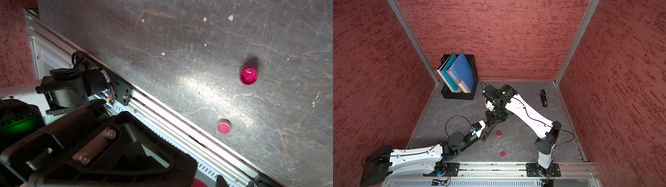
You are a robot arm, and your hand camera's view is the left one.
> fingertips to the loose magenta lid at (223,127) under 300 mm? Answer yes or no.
yes
